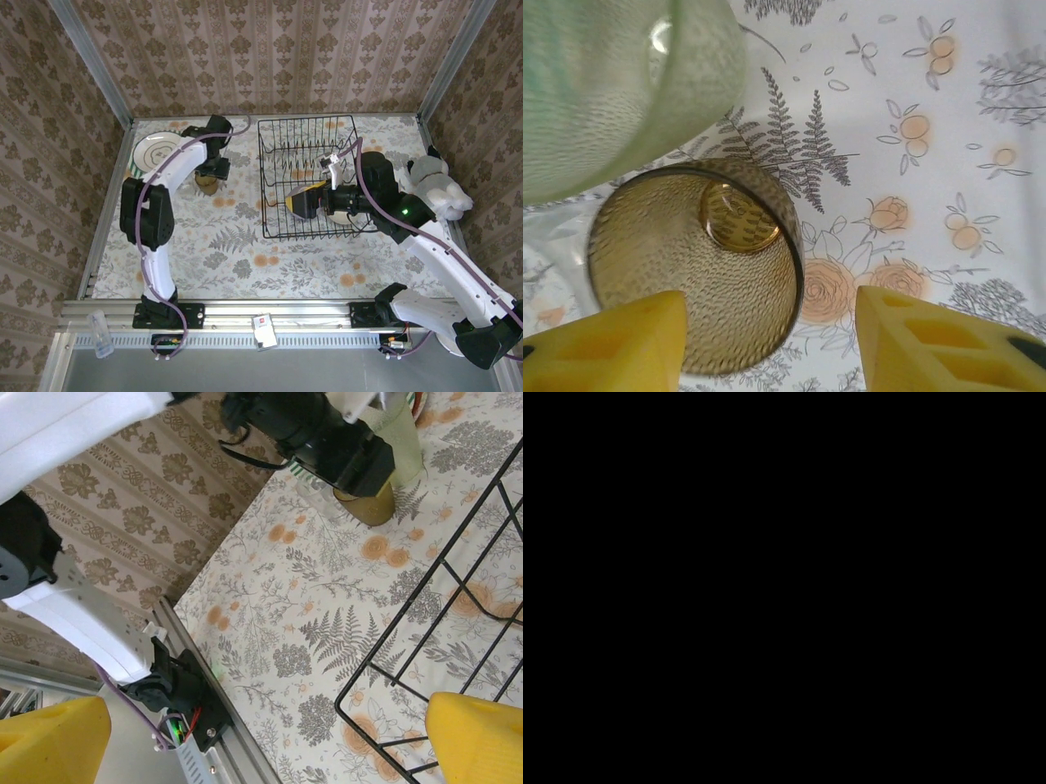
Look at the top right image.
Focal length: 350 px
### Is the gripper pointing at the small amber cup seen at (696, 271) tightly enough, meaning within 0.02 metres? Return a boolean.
False

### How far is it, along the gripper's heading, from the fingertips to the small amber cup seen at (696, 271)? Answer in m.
0.064 metres

